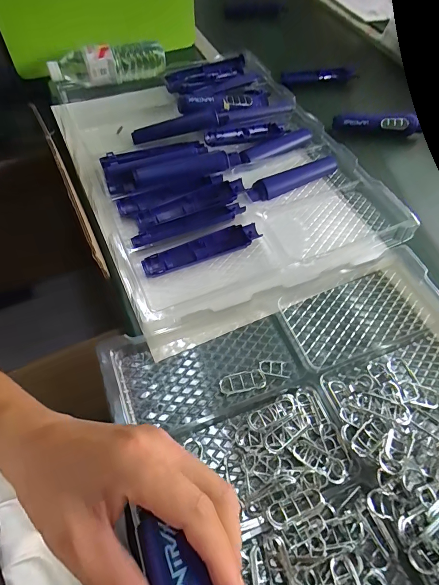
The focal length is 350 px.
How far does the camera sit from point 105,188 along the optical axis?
52.5 centimetres

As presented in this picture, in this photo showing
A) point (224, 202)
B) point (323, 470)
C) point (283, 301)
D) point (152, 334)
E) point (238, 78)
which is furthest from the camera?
point (238, 78)

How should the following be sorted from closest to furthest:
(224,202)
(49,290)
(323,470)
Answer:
(323,470) → (224,202) → (49,290)

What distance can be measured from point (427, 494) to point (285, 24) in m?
1.241

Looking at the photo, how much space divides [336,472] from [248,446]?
8.8 centimetres

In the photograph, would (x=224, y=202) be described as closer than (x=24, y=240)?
Yes

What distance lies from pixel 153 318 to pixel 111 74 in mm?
537

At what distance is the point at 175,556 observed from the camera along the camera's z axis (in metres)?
0.180

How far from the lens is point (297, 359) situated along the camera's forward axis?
0.412m

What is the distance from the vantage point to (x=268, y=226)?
1.682 ft

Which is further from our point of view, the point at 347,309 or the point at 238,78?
the point at 238,78

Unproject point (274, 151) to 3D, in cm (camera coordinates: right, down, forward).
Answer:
(9.8, -25.0, 61.8)

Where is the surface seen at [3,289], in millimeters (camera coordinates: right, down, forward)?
(-520, -8, 838)

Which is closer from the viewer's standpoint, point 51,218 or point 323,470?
point 323,470

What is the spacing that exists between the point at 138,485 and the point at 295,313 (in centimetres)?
30.7

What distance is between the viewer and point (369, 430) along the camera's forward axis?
351 millimetres

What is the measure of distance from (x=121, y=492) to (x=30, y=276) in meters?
0.785

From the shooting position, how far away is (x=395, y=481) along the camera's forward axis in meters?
0.335

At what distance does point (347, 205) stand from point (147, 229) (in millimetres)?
318

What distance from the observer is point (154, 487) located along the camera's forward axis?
0.589 ft

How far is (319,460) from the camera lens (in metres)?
0.347

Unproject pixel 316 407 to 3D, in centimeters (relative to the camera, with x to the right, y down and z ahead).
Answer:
(10.5, 12.4, 37.6)

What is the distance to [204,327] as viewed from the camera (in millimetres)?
414
